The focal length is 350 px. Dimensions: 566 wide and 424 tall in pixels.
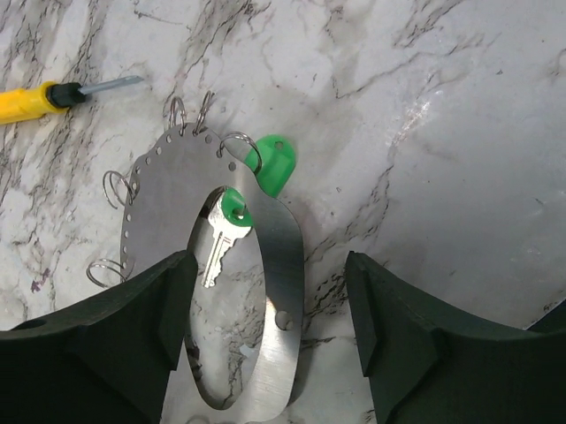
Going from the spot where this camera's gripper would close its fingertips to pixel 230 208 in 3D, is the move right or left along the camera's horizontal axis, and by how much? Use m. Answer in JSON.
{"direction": "left", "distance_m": 0.021}

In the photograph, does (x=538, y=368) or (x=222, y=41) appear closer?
(x=538, y=368)

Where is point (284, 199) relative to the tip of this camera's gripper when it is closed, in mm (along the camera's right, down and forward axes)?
(6, -27, 20)

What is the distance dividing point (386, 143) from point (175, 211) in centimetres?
11.3

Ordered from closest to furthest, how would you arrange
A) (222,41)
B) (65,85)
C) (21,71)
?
1. (222,41)
2. (65,85)
3. (21,71)

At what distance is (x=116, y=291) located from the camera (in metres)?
0.10

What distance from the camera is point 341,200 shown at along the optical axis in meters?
0.16

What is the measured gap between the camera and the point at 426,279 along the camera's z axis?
147 mm

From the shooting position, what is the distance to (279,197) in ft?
0.56

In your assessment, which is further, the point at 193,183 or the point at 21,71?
the point at 21,71

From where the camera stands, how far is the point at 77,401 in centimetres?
6.6

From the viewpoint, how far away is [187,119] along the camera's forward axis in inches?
7.40

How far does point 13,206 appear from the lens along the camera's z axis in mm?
246

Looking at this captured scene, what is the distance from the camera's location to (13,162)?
0.24m

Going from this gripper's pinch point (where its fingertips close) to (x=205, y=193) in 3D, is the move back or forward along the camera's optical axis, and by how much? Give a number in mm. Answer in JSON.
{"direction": "forward", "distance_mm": 24}

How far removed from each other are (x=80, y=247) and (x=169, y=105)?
11.0cm

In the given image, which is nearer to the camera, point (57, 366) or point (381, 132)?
point (57, 366)

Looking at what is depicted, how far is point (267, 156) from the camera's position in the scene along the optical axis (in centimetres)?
16.4

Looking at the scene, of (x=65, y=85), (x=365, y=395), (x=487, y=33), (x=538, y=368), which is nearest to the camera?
(x=538, y=368)

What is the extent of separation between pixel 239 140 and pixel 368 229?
78 millimetres

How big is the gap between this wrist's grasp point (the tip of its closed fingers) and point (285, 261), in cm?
0.9

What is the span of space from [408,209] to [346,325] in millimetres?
60

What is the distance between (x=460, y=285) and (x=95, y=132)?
0.22m

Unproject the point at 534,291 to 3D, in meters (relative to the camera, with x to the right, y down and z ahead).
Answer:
(0.096, 0.029, 0.133)

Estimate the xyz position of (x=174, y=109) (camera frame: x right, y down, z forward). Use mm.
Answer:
(-61, -59, 190)

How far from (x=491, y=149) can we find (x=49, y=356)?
152mm

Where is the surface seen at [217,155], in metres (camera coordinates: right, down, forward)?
(-0.033, -0.029, 0.168)
